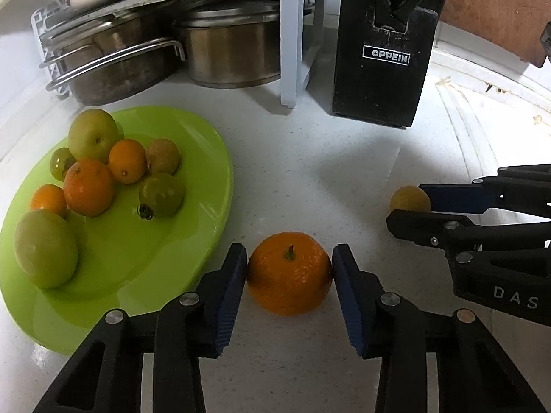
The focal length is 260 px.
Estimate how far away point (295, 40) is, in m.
0.179
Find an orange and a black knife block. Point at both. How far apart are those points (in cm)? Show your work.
Orange: at (289, 273), depth ≈ 10.5 cm
Black knife block: at (390, 23), depth ≈ 17.5 cm
Offset across the image ≈ 18.9 cm
Depth offset = 17.5 − 10.5 = 7.0 cm
Straight-line distance = √(offset across the image² + depth offset²) = √(18.9² + 7.0²) = 20.2 cm
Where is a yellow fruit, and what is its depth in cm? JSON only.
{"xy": [409, 198], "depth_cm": 15.0}
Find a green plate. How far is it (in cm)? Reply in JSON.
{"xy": [203, 150], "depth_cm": 18.4}
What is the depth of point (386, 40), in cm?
18.7
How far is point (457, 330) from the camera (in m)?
0.056
